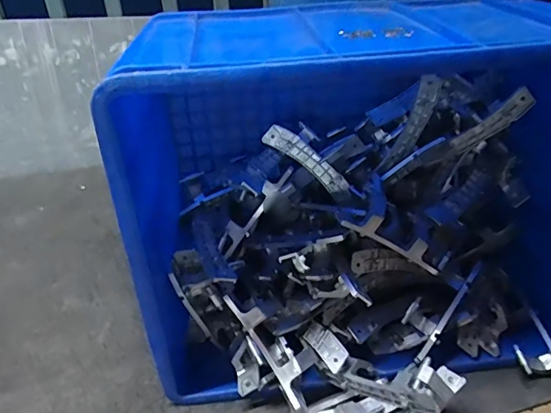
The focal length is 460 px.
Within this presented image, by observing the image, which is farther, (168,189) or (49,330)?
(49,330)

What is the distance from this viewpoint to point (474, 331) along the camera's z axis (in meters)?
0.592

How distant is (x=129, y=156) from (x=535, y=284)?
0.600m

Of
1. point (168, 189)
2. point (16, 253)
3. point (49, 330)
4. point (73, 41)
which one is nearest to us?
point (168, 189)

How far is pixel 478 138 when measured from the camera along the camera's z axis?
0.608 metres

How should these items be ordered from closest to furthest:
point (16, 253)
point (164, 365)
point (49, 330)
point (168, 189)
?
point (164, 365) → point (168, 189) → point (49, 330) → point (16, 253)

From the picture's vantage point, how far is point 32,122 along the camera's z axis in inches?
40.09

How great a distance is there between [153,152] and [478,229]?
19.15 inches

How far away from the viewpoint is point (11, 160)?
1.037 meters

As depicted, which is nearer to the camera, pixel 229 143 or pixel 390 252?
pixel 390 252

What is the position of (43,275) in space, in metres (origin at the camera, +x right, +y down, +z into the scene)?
(-0.393, 0.117, 0.776)

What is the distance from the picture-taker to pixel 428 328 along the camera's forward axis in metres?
0.576

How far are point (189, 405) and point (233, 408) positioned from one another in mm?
55

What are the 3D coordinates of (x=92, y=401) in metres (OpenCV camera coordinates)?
(-0.229, 0.244, 0.573)

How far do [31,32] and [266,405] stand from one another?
33.95 inches

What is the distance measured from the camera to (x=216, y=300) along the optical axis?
0.534 metres

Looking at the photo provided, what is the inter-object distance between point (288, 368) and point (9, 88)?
858 millimetres

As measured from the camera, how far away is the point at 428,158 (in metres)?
0.641

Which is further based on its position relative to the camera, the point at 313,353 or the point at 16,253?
the point at 16,253

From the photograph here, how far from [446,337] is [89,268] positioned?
0.577 m

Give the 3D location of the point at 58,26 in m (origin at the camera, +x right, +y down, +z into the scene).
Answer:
(-0.449, -0.374, 0.951)

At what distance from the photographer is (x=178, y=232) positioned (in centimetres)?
59.8

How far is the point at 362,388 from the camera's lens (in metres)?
0.518
